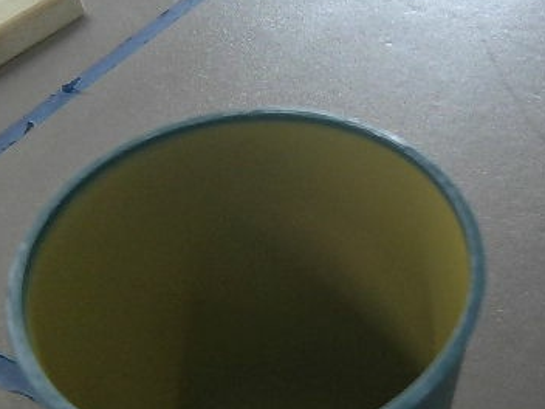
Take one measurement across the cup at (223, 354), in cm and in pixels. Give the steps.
Actual size ≈ 7.3 cm
Opposite edges: (17, 354), (462, 354)
Apparent size = 462 − 17 = 445 px
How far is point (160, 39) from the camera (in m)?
0.359
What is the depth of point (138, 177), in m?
0.152
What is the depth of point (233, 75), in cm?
33.8
